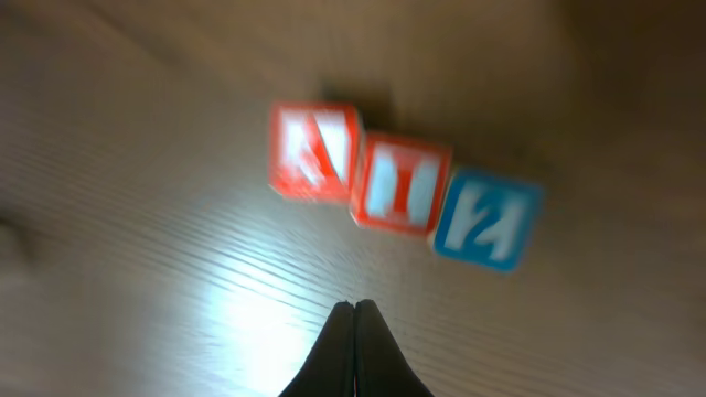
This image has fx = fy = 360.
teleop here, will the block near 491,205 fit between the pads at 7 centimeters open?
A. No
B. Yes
B
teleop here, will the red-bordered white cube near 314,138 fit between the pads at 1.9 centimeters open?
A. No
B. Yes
A
